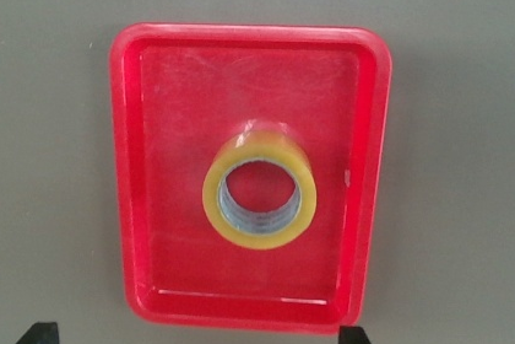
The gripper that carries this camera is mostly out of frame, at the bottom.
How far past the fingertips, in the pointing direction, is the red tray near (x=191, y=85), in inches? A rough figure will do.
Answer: 13
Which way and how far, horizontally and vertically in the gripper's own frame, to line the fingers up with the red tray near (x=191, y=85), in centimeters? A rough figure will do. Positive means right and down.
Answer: [-3, -10]
